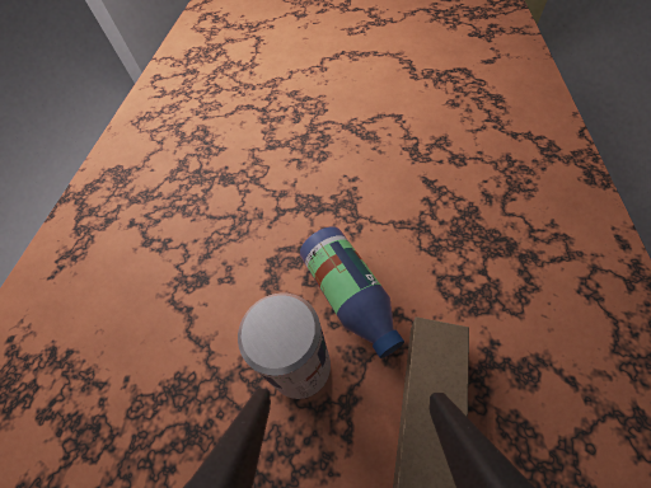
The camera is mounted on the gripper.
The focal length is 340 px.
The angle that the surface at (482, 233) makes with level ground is 0 degrees.
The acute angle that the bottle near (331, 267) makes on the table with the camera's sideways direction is 61 degrees.
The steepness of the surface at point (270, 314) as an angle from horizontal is 0 degrees.
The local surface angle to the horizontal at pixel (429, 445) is 0 degrees.
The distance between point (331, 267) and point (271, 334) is 0.122m.
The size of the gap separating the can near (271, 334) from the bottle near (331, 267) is 0.026m.
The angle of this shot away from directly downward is 33 degrees.
